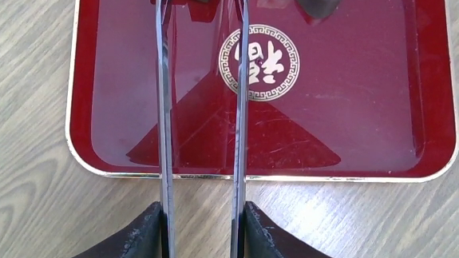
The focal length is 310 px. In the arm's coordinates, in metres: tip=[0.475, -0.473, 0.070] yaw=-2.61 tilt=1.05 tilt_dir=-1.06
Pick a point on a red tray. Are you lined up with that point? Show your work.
Red tray: pixel (351, 103)
Where the gripper would land if it went straight down: (199, 214)
Error right in the picture ~ 0.104 m
Error up in the picture ~ 0.074 m
Picture right, in the arm's axes = (cos(yaw), sin(yaw)) = (cos(-2.61), sin(-2.61)) = (-0.862, -0.507)
Picture up, in the arm's axes = (-sin(yaw), cos(yaw)) = (0.507, -0.862)
Move = error right * picture right + error up * picture up = 0.104 * (-0.862, -0.507) + 0.074 * (0.507, -0.862) = (-0.052, -0.117) m
Target = tip + move = (0.475, -0.473) + (-0.052, -0.117) = (0.423, -0.590) m
Distance to move = sqrt((-0.052)**2 + (-0.117)**2) = 0.128 m
Lined up (within 0.02 m)? 0.128 >= 0.02, so no
